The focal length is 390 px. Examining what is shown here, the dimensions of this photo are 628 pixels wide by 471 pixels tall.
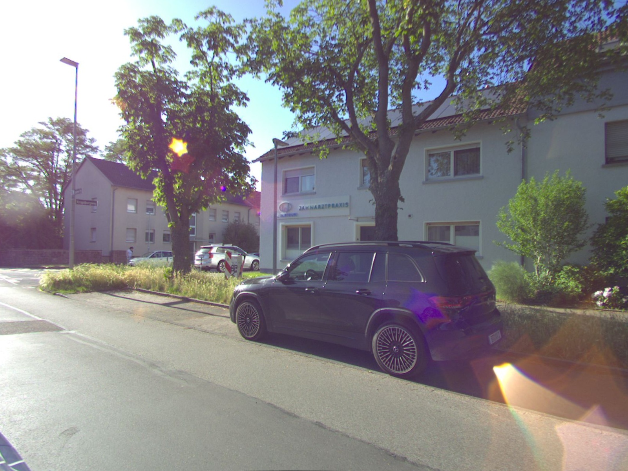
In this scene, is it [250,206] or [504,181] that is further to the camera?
[250,206]

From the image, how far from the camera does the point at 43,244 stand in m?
35.0

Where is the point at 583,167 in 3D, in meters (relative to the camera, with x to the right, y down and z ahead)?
(8.70, -2.13, 13.14)

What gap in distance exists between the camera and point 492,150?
1471 centimetres

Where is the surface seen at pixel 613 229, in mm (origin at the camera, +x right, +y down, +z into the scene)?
(8030, -162, 10936)

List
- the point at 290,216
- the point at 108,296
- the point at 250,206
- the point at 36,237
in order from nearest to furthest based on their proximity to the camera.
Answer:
the point at 108,296, the point at 290,216, the point at 36,237, the point at 250,206

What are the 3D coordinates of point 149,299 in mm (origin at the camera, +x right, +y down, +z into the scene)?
(-4922, 1864, 11457)

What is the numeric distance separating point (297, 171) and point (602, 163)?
12352 millimetres

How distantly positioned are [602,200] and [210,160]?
12.2 metres

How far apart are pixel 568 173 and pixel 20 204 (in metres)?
43.3

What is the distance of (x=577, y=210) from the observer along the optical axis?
11837 millimetres

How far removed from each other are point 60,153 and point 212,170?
41.2m

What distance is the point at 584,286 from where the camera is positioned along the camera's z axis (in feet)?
35.8

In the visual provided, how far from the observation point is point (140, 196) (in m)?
37.4

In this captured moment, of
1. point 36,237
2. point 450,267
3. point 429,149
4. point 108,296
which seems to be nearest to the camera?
point 450,267

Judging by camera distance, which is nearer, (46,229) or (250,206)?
(46,229)

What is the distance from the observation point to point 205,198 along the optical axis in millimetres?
14229

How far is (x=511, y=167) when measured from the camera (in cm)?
1433

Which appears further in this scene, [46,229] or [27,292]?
[46,229]

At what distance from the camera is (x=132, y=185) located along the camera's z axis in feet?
121

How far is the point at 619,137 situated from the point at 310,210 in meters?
11.9

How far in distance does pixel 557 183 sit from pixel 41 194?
53.9 m

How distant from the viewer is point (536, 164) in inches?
546
